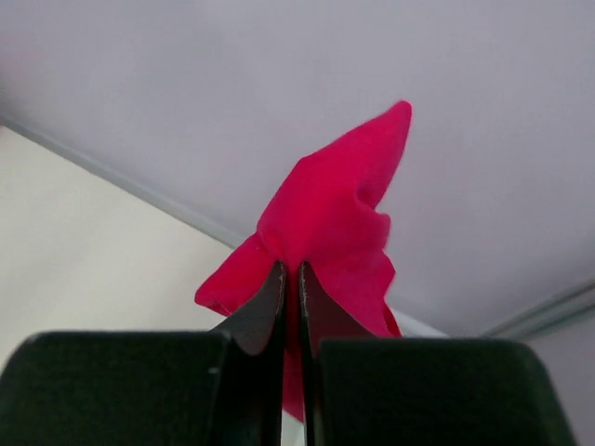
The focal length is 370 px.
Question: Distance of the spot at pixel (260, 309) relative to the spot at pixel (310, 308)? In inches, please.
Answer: 0.5

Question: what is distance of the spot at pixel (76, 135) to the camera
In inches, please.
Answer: 27.1

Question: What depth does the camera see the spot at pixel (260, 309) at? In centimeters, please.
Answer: 9.3

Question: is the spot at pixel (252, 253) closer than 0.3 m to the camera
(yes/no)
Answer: yes

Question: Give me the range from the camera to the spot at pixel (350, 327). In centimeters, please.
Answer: 8.1

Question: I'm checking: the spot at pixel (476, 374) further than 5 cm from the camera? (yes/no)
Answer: no

